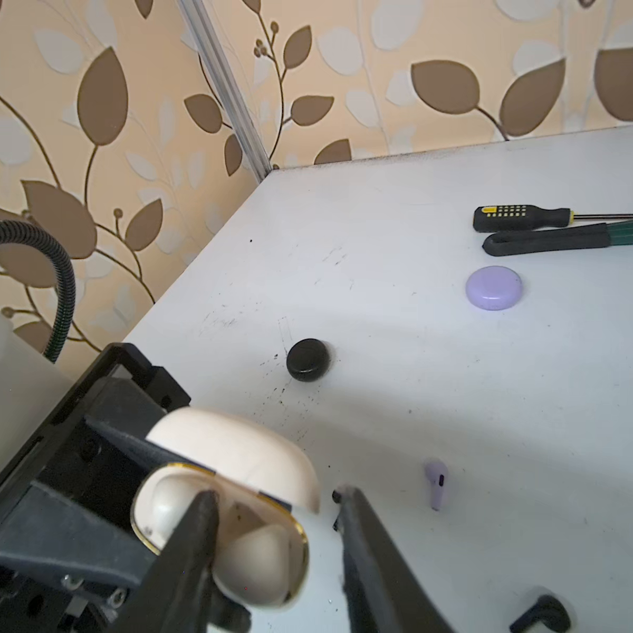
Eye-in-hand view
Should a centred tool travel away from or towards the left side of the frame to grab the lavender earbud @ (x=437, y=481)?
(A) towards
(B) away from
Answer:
(B) away from
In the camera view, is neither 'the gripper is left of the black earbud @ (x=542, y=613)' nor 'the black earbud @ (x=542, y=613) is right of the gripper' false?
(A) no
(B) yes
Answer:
(B) yes
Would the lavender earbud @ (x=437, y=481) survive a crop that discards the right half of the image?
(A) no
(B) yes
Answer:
(A) no
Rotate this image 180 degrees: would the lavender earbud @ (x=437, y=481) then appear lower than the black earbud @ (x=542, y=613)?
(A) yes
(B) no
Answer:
(A) yes
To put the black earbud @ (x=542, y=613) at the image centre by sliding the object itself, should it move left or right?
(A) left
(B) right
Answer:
(A) left
